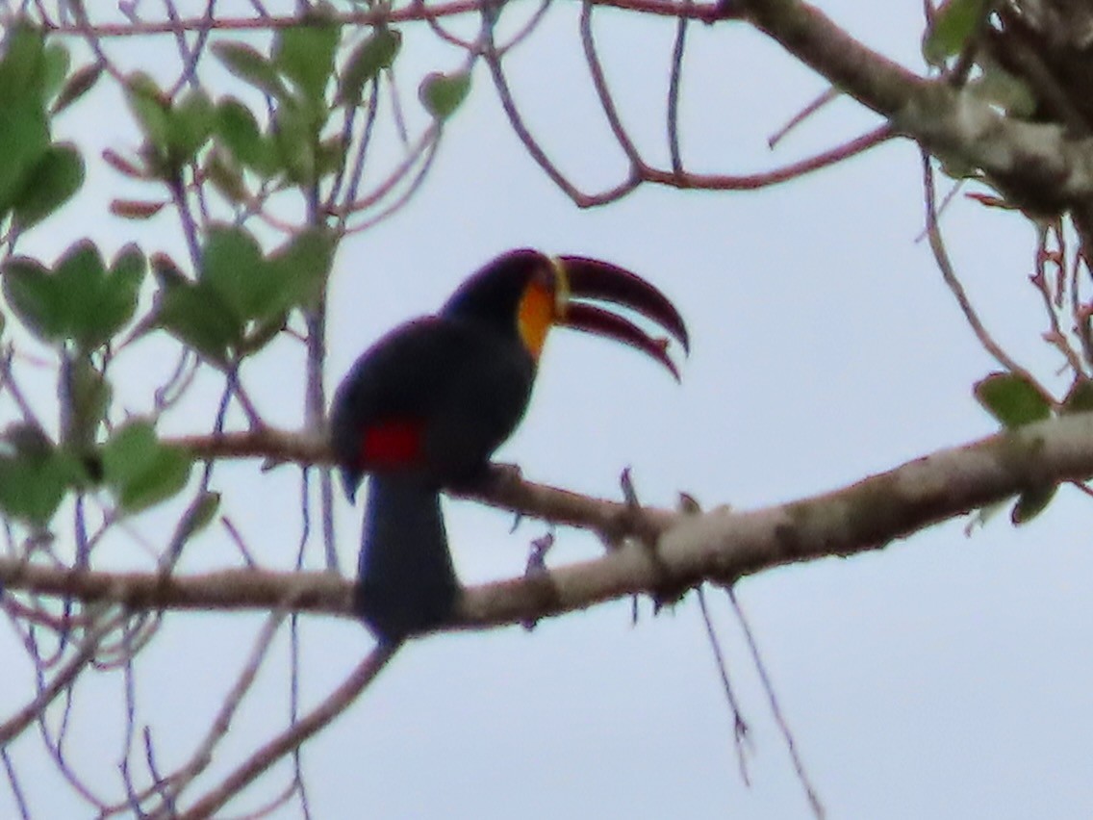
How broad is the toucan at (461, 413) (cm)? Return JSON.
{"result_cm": 14.4}
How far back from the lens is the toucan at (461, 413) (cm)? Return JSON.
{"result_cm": 225.7}
